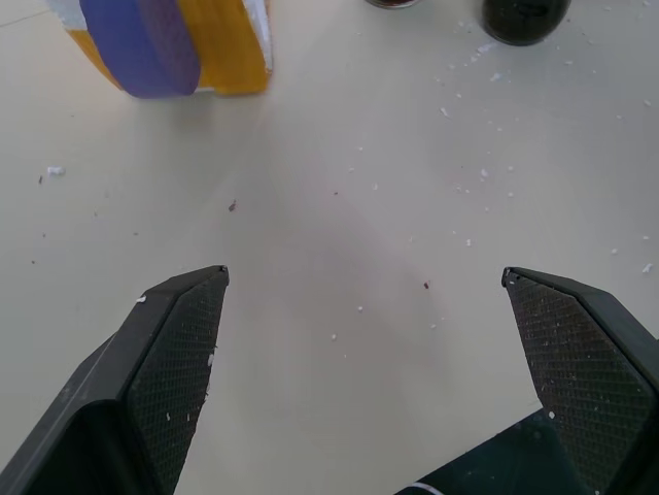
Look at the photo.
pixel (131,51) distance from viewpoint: 18 cm
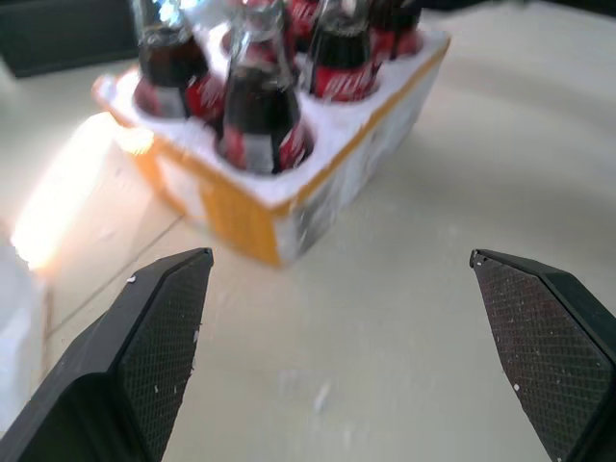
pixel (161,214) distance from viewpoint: 33 cm
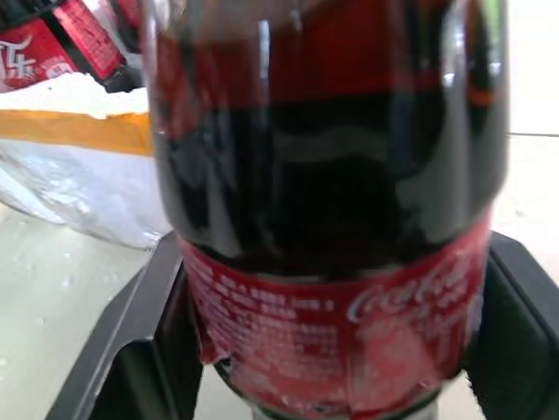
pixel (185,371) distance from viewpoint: 7 cm
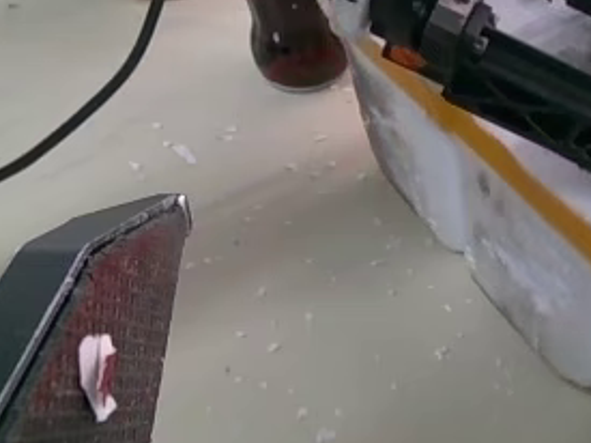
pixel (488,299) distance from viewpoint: 34 cm
